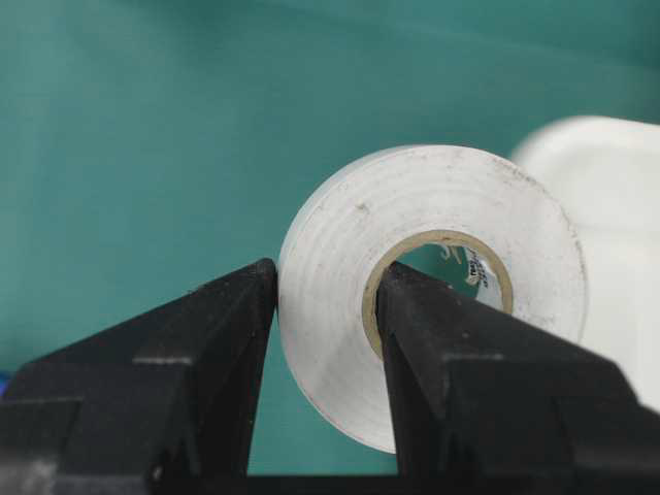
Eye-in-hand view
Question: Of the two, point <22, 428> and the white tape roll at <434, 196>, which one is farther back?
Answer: The white tape roll at <434, 196>

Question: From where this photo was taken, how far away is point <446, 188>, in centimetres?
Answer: 15.3 centimetres

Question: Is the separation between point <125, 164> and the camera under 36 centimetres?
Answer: Yes

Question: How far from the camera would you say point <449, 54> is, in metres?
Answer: 0.252 metres

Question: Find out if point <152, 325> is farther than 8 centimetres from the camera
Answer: Yes

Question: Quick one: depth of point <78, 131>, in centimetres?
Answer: 23.1 centimetres

